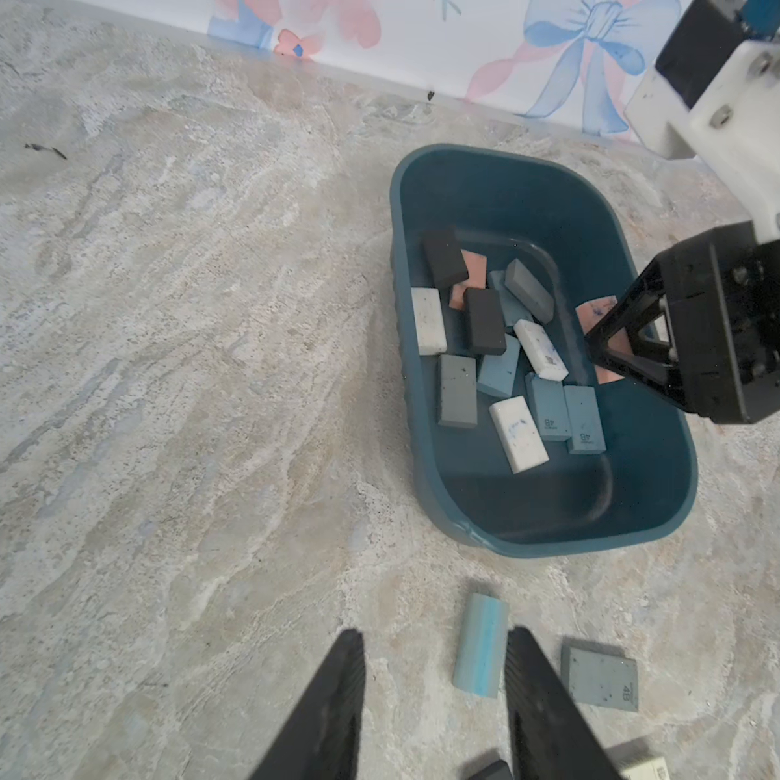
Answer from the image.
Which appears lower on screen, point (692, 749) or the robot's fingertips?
point (692, 749)

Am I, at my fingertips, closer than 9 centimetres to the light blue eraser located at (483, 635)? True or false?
false

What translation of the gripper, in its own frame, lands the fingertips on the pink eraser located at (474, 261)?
2.7 centimetres to the right, 2.5 centimetres up, 26.9 centimetres forward

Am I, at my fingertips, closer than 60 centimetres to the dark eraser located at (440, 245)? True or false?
true

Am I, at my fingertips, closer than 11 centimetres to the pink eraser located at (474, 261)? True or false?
false

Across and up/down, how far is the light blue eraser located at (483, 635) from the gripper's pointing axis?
2.4 centimetres to the right, 12.3 centimetres down

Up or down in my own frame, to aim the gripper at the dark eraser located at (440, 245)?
up

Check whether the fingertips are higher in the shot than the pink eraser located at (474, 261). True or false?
false

